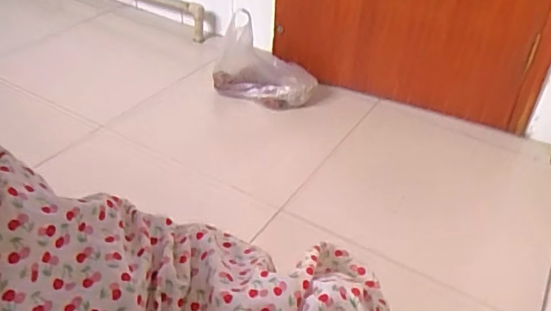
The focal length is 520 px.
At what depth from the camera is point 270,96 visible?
69.31 inches

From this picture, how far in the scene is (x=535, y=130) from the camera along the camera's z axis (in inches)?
63.10

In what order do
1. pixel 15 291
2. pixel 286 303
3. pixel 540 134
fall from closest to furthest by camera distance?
pixel 15 291, pixel 286 303, pixel 540 134

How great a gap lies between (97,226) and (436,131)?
1.451 m

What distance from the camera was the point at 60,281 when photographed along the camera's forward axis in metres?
0.254

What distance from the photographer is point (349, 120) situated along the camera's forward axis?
170.8 cm

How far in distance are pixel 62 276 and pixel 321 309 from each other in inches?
5.14

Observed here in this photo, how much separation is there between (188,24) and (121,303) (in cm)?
229.3

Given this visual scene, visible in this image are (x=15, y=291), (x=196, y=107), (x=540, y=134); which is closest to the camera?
(x=15, y=291)

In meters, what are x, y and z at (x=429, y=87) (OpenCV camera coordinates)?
(0.517, -0.228, 1.732)

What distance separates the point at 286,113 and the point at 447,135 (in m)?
0.530

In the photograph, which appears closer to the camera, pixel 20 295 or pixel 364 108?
pixel 20 295

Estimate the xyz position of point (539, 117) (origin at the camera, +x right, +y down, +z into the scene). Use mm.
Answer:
(811, -116, 1585)

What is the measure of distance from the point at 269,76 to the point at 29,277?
151.7 cm

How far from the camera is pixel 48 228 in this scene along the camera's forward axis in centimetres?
25.0

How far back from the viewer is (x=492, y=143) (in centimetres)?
155.2

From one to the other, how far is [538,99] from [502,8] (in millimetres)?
316

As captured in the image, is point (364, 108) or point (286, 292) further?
point (364, 108)

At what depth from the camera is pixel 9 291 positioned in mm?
231

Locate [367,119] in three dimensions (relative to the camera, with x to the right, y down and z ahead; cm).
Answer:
(30.0, -11.6, 169.1)

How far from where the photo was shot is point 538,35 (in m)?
1.445

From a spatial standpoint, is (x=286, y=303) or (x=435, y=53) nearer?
(x=286, y=303)

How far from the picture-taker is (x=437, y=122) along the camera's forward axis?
5.412 ft
